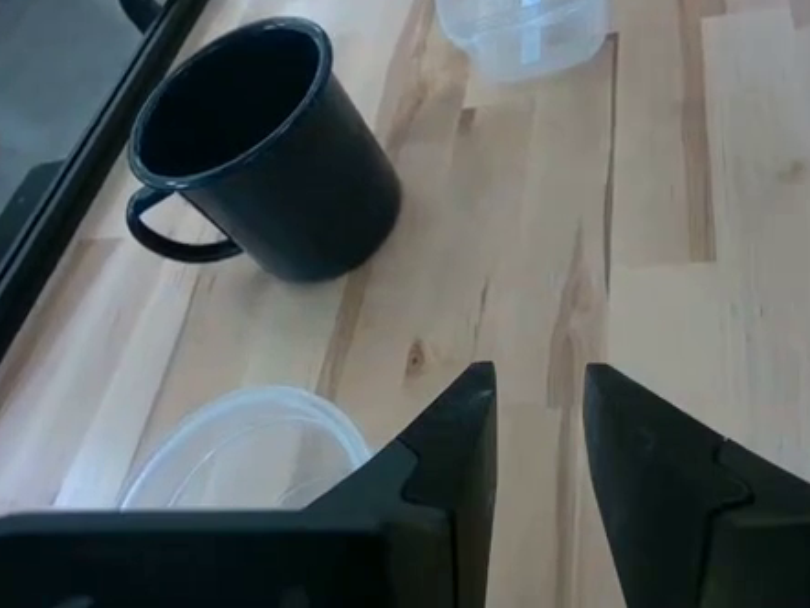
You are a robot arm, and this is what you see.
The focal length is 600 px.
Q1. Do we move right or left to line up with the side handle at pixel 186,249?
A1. left

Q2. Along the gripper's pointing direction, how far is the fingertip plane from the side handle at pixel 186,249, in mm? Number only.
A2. 196

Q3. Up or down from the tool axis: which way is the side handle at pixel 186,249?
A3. down

